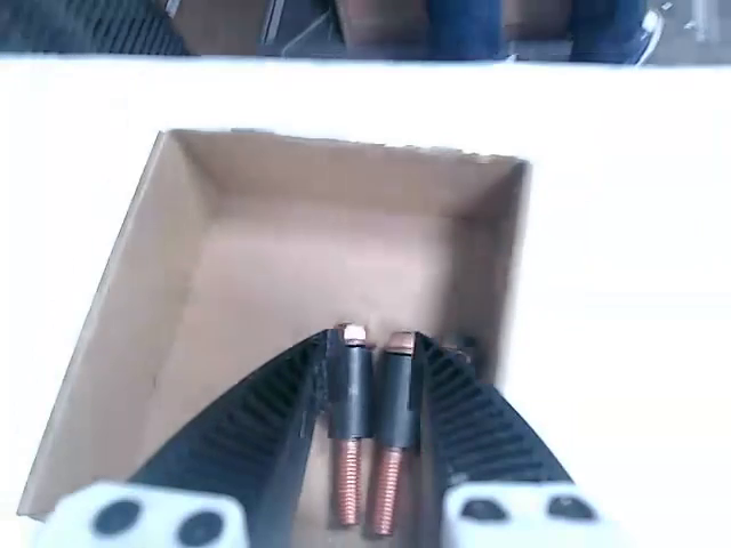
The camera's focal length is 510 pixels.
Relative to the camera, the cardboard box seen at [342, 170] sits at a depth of 22 centimetres.
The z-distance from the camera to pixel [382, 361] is 22 centimetres.
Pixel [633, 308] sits 22 centimetres from the camera.
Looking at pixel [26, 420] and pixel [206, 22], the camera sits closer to pixel [26, 420].
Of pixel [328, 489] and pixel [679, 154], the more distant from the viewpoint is pixel [679, 154].
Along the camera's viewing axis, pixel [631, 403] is 20 centimetres out.
